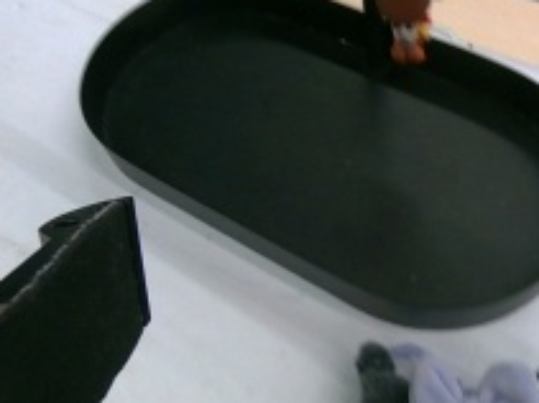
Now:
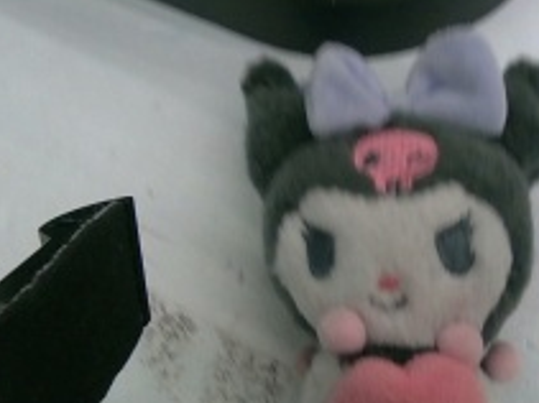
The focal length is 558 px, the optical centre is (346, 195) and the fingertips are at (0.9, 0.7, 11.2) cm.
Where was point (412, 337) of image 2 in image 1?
out of view
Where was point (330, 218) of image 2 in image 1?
out of view
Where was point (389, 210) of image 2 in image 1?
out of view
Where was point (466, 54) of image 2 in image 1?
[518, 381]
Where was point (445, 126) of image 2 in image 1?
out of view
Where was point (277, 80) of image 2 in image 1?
[382, 363]
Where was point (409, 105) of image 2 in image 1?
out of view
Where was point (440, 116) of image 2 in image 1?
out of view
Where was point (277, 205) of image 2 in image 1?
out of view
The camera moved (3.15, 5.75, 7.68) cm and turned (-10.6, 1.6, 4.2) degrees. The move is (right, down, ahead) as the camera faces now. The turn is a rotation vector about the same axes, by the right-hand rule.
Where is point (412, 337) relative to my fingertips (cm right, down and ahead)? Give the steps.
Same point in image 1: out of view, so can't triangulate
Depth by eye ≈ 11.8 cm
Right of the camera = (x - centre x) · depth / focal length = (412 - 346) · 11.8 / 558 = 1.4 cm
Down from the camera = (y - centre y) · depth / focal length = (337 - 195) · 11.8 / 558 = 3.0 cm
From the fingertips = (right, down, depth) - fingertips = (1.4, 3.0, 11.8) - (0.9, 0.7, 11.2) = (0.5, 2.3, 0.6) cm
Between the fingers? no
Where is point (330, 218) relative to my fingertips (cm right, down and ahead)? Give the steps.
Same point in image 1: out of view, so can't triangulate
Depth by eye ≈ 11.9 cm
Right of the camera = (x - centre x) · depth / focal length = (330 - 346) · 11.9 / 558 = -0.3 cm
Down from the camera = (y - centre y) · depth / focal length = (218 - 195) · 11.9 / 558 = 0.5 cm
From the fingertips = (right, down, depth) - fingertips = (-0.3, 0.5, 11.9) - (0.9, 0.7, 11.2) = (-1.2, -0.2, 0.7) cm
Between the fingers? maybe
